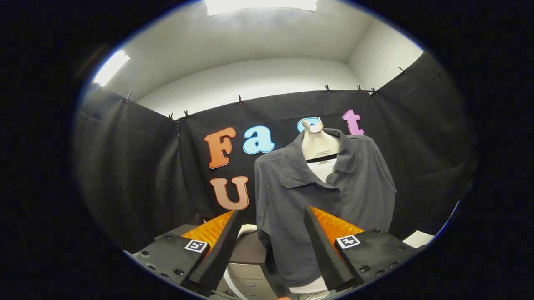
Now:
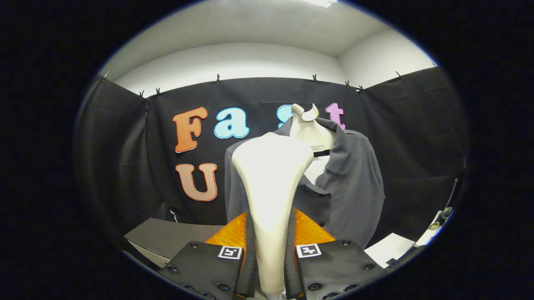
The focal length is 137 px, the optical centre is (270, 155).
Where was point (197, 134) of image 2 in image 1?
[228, 151]
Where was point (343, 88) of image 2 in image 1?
[356, 93]
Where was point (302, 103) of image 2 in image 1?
[320, 115]
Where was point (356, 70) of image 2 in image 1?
[365, 72]
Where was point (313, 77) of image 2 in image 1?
[325, 88]
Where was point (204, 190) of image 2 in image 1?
[237, 200]
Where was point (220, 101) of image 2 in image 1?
[246, 121]
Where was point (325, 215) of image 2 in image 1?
[337, 208]
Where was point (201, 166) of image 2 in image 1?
[233, 179]
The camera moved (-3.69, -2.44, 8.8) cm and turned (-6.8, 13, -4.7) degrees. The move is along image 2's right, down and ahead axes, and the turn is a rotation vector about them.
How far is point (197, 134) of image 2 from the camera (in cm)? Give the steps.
Same point in image 1: (228, 151)
Lens distortion: too large to triangulate
Estimated depth ≈ 87.5 cm
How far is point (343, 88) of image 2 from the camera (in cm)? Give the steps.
Same point in image 1: (356, 93)
Lens distortion: too large to triangulate
Estimated depth ≈ 105.7 cm
